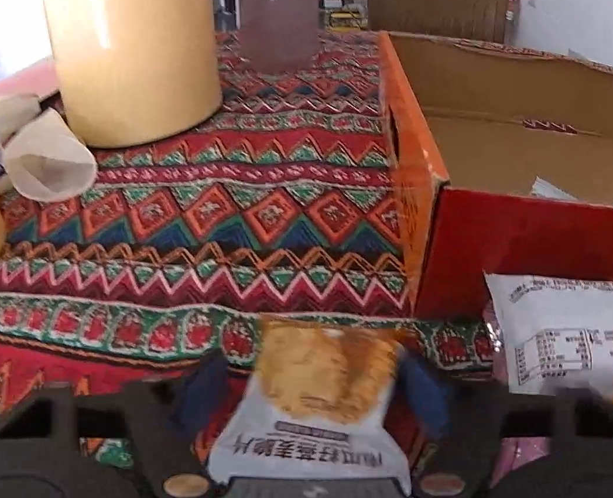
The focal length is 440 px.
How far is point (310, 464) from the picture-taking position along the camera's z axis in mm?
126

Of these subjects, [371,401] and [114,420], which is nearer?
[114,420]

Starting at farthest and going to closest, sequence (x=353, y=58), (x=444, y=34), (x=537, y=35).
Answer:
(x=537, y=35) → (x=444, y=34) → (x=353, y=58)

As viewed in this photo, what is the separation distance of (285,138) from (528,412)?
26.5 cm

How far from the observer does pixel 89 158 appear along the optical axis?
10.77 inches

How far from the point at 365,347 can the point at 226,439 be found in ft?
0.201

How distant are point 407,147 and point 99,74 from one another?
0.737 ft

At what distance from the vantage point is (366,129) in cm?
32.5

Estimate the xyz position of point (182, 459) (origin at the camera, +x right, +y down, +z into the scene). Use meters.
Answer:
(-0.021, 0.036, 0.067)

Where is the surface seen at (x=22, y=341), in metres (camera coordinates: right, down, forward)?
(-0.136, 0.044, 0.174)

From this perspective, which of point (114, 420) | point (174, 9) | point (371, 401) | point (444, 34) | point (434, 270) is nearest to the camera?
point (114, 420)

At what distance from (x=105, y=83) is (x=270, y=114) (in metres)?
0.137

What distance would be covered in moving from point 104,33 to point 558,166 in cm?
34.5

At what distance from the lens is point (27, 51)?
2.046 m

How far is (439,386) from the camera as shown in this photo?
102mm

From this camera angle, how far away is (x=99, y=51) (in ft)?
0.857

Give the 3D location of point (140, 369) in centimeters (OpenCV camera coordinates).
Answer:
(-6.9, 5.0, 16.8)

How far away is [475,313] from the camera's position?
180 millimetres

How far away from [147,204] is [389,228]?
0.144 metres

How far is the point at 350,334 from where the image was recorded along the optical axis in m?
0.165

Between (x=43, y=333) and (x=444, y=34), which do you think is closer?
(x=43, y=333)

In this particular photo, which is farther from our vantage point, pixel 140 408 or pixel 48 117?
pixel 48 117

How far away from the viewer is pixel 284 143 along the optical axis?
308 millimetres
